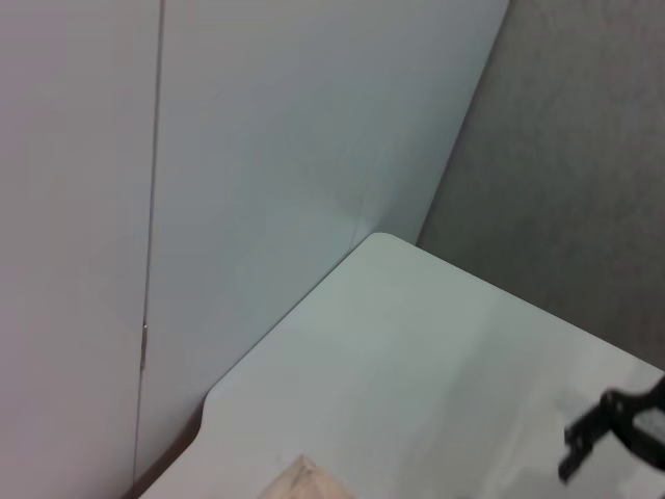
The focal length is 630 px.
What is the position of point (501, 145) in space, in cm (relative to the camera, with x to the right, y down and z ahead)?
(29.0, -17.7, 104.9)

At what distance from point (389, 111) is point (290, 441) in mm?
354

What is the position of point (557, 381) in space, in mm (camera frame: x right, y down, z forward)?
(254, 141, 700)

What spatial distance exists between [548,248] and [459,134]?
0.822 feet

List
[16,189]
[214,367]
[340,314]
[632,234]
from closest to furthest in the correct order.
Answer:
[16,189] < [214,367] < [340,314] < [632,234]

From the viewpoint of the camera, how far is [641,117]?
0.93 metres

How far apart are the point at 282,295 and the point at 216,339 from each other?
113 mm

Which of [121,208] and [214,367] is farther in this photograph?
[214,367]

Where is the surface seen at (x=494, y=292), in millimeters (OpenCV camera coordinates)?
(213, 51, 803)

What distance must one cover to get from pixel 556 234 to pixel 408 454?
62.3 cm

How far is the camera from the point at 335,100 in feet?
1.77

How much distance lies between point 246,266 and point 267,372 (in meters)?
0.14

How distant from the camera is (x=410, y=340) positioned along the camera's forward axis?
703 mm

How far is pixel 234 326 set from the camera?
1.886 feet

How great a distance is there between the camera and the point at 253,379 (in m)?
0.61

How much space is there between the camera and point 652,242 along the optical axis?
1.01 meters

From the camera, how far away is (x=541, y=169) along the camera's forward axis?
3.399ft

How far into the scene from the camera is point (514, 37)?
961 mm

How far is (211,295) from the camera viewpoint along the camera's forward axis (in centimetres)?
50.3

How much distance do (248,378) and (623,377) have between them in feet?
1.41

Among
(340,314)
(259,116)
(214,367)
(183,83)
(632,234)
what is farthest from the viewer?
(632,234)

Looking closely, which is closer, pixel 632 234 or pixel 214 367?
pixel 214 367
